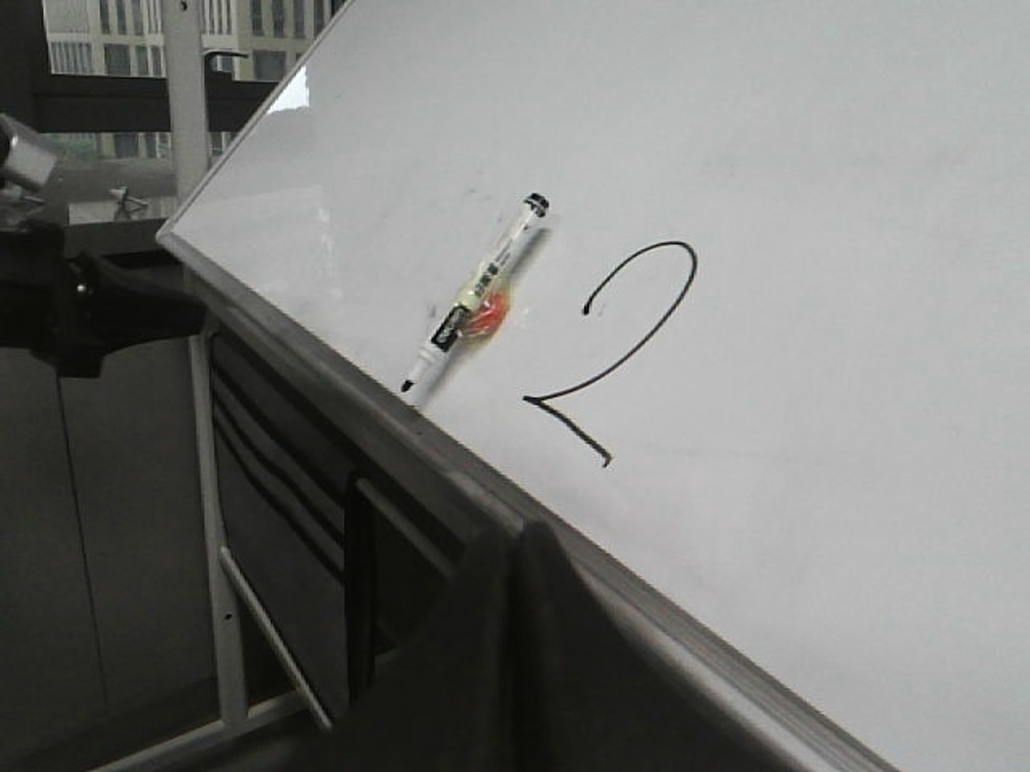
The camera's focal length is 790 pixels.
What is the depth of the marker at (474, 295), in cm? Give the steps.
True span ≈ 13.8 cm
Edge pixels: (407, 392), (543, 197)
Span in the image = √((543 - 407)² + (392 - 197)²) = 238 px
Depth = focal length × true span / span in the image = 790 × 13.8 / 238 = 45.8 cm
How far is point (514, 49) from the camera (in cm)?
61.8
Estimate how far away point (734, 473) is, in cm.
31.5
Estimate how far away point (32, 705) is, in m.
1.070
